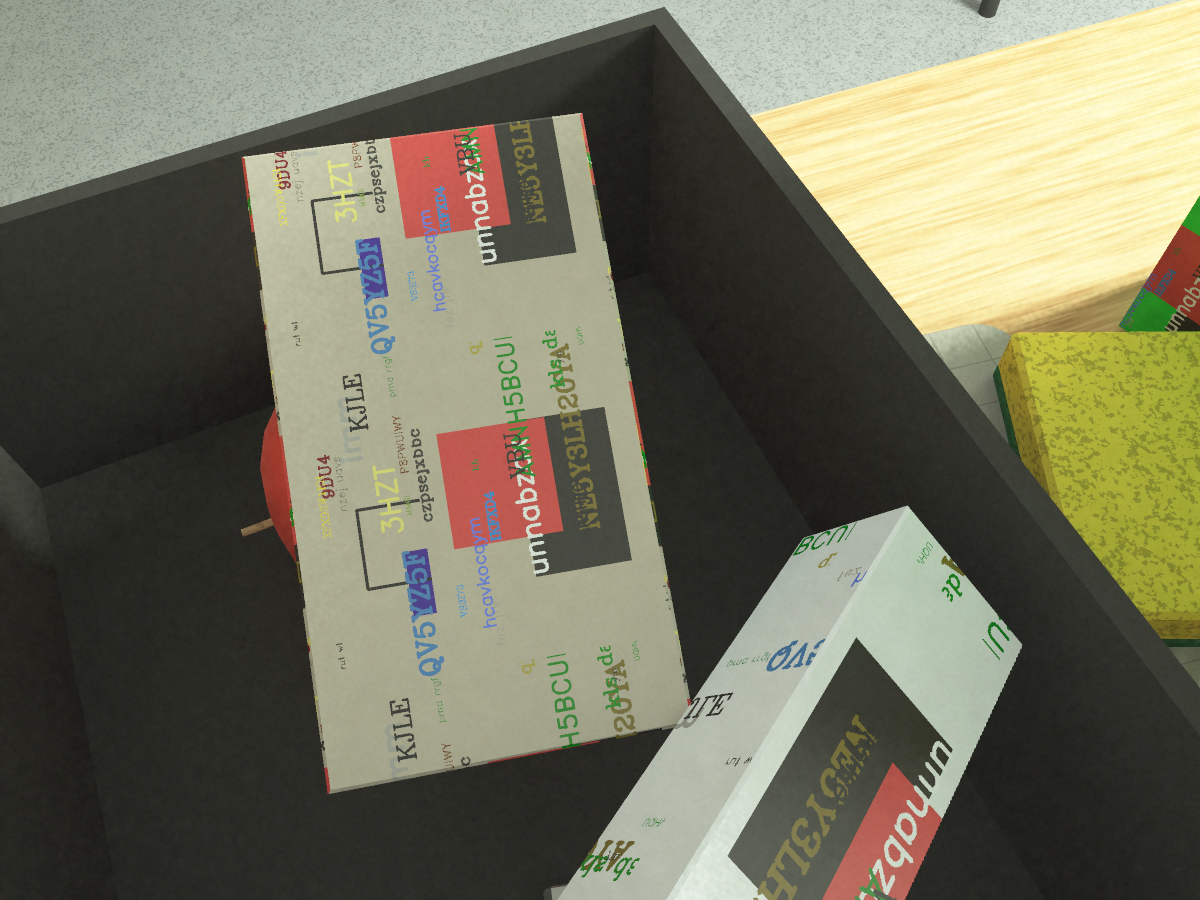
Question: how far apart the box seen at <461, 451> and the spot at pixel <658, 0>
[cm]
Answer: 168.5

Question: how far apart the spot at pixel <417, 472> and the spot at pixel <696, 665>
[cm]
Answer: 15.1

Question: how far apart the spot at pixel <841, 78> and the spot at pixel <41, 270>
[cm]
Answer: 151.1

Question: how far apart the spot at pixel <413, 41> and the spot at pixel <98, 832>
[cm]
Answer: 158.8

